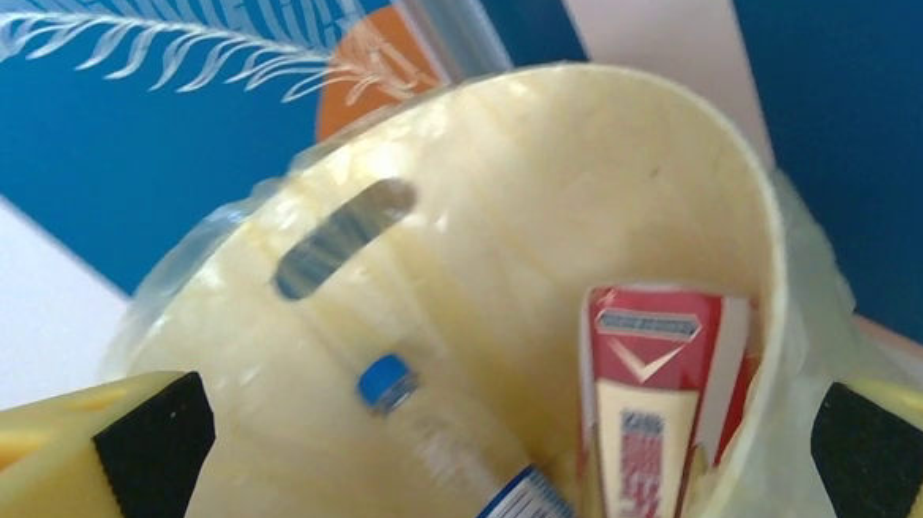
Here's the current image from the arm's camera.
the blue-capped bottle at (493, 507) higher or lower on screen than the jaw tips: lower
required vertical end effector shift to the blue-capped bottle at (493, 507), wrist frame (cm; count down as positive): 18.1
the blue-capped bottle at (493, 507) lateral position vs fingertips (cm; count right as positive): -0.6
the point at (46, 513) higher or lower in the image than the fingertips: lower
